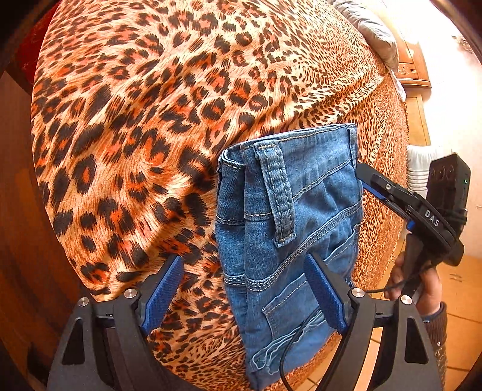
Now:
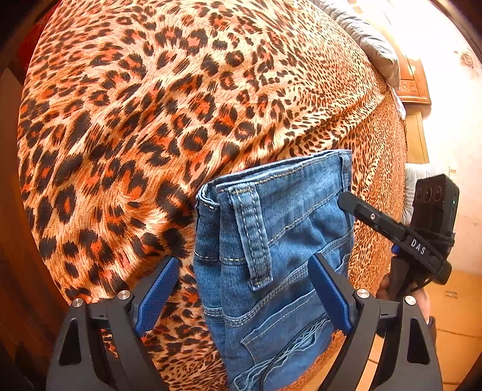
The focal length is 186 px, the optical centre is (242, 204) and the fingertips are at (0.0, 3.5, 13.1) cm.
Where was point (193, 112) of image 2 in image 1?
[210, 85]
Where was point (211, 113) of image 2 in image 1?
[227, 86]
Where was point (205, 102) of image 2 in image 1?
[220, 76]
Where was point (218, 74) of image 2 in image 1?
[230, 52]
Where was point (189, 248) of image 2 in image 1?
[211, 215]
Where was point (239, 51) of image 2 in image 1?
[248, 32]
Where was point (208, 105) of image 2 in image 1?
[223, 79]
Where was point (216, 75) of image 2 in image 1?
[228, 53]
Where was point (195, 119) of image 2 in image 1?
[212, 91]
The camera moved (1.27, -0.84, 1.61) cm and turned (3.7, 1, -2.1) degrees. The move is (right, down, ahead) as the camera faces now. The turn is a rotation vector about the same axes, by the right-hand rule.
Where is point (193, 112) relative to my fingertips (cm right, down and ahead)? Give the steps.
In image 1: (210, 85)
Lens distortion: too large to triangulate
Estimated depth ≈ 11.1 cm
Right of the camera ≈ -3.3 cm
Down from the camera ≈ -6.2 cm
From the fingertips = (right, down, depth) - fingertips = (-3.3, -6.2, 11.1) - (0.0, 3.5, 13.1) = (-3.3, -9.7, -2.0) cm
Between the fingers? no
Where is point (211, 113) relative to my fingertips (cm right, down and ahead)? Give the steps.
In image 1: (227, 86)
Lens distortion: too large to triangulate
Estimated depth ≈ 11.7 cm
Right of the camera ≈ -2.1 cm
Down from the camera ≈ -6.3 cm
From the fingertips = (right, down, depth) - fingertips = (-2.1, -6.3, 11.7) - (0.0, 3.5, 13.1) = (-2.1, -9.8, -1.4) cm
Between the fingers? no
